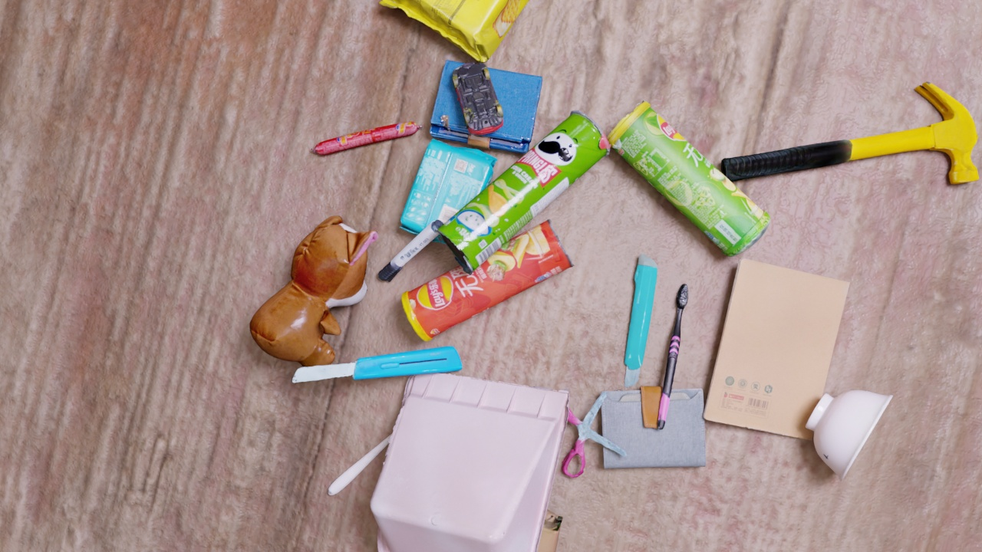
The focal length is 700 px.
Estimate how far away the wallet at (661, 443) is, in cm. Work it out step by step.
Opposite edges: (601, 427), (705, 427)
Actual span ~ 13.3 cm
Span in pixels = 705 - 601 = 104 px
Depth = focal length * actual span / span in pixels = 700 * 13.3 / 104 = 89.5 cm
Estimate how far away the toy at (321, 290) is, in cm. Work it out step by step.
Opposite edges: (341, 218), (274, 357)
Actual span ~ 19.8 cm
Span in pixels = sqrt((341 - 274)**2 + (357 - 218)**2) = 154 px
Depth = focal length * actual span / span in pixels = 700 * 19.8 / 154 = 90.0 cm
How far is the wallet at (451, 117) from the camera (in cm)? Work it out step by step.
Opposite edges: (435, 98), (535, 117)
Actual span ~ 13.2 cm
Span in pixels = sqrt((535 - 435)**2 + (117 - 98)**2) = 102 px
Depth = focal length * actual span / span in pixels = 700 * 13.2 / 102 = 90.6 cm
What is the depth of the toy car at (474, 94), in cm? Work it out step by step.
Opposite edges: (464, 63), (489, 134)
Actual span ~ 9.4 cm
Span in pixels = sqrt((489 - 464)**2 + (134 - 63)**2) = 75 px
Depth = focal length * actual span / span in pixels = 700 * 9.4 / 75 = 87.7 cm
